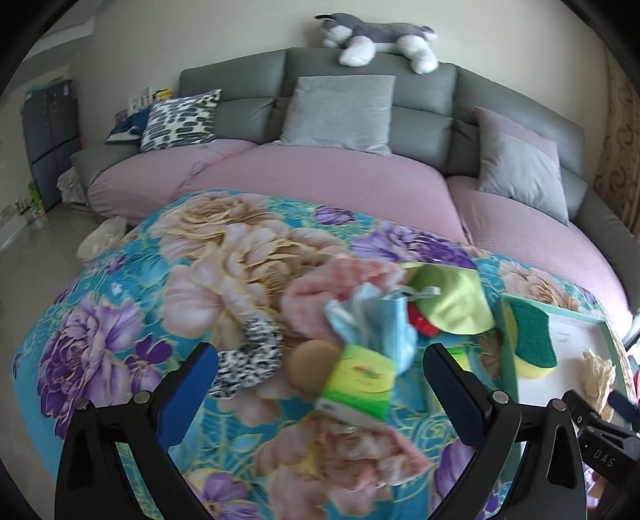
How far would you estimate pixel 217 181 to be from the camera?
560 mm

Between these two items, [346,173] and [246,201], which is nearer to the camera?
[246,201]

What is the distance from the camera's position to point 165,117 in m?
0.83

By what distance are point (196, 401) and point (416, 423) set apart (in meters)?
0.19

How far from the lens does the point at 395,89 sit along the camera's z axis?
751 millimetres

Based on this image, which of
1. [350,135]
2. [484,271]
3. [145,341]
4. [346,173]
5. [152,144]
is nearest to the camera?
[145,341]

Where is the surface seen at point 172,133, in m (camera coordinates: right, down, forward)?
(-0.671, -0.651, 0.837)

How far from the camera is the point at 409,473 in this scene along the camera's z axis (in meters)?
0.12

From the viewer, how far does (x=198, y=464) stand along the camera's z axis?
5.48 inches

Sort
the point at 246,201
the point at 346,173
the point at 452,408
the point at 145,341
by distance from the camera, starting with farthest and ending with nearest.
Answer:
the point at 346,173 → the point at 246,201 → the point at 145,341 → the point at 452,408

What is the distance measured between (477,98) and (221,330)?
3.925ft

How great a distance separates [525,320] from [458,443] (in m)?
0.17

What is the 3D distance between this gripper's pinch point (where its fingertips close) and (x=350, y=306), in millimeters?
86

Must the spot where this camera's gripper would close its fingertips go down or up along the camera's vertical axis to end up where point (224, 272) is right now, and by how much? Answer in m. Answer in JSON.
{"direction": "up", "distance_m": 0.038}

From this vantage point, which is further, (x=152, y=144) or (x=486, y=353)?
(x=152, y=144)

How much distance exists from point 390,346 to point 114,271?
39.2 centimetres

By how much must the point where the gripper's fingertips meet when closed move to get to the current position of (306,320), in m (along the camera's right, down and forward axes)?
(-0.011, 0.008, 0.101)

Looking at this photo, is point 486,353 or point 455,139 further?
point 455,139

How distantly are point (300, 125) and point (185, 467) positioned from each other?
92.8 cm

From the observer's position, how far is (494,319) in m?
0.26

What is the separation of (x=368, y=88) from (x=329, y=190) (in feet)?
1.89

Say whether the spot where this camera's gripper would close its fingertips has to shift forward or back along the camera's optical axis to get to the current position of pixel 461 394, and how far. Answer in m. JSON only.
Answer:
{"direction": "back", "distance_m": 0.060}

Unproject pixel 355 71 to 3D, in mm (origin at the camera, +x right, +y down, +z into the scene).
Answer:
(152, -845, 747)

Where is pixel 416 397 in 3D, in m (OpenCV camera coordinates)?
(0.091, 0.114, 0.196)

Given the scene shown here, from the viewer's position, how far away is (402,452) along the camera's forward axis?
0.12 meters

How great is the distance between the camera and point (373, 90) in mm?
708

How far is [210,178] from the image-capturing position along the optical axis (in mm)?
585
